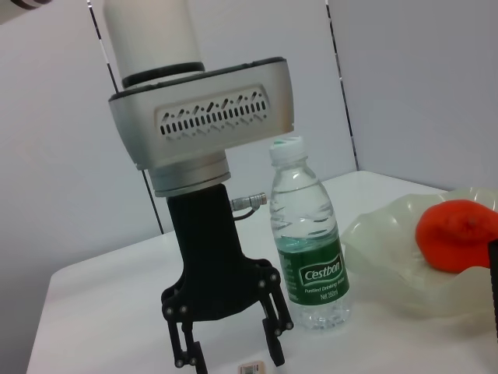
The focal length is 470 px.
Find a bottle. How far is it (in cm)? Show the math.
Location: (309, 234)
Edge pixels: (284, 140), (328, 327)
Apparent size = √((328 - 284)² + (327 - 140)²) = 192 px
Real size ≈ 17.9 cm
Distance from the camera = focal length · real size / apparent size = 470 · 17.9 / 192 = 43.8 cm
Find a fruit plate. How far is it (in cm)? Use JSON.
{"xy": [405, 265], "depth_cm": 51.3}
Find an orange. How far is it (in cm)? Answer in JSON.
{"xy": [459, 234], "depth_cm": 45.6}
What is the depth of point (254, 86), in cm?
30.0
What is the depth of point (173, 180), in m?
0.319
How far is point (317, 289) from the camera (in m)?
0.427
